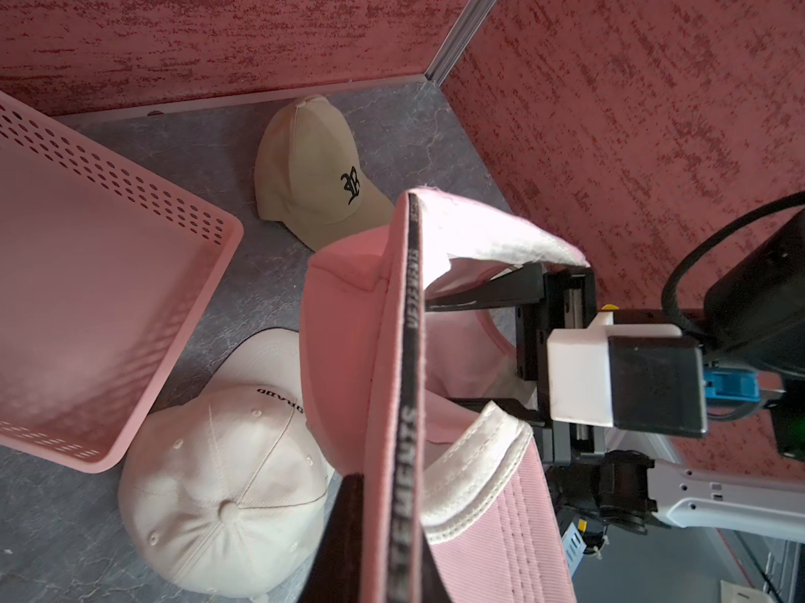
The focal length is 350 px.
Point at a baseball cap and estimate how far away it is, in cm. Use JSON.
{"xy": [313, 189], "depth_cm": 46.7}
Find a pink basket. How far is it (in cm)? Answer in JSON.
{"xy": [58, 261], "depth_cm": 37.0}
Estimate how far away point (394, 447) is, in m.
0.060
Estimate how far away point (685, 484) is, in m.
0.406
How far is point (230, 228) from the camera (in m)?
0.398
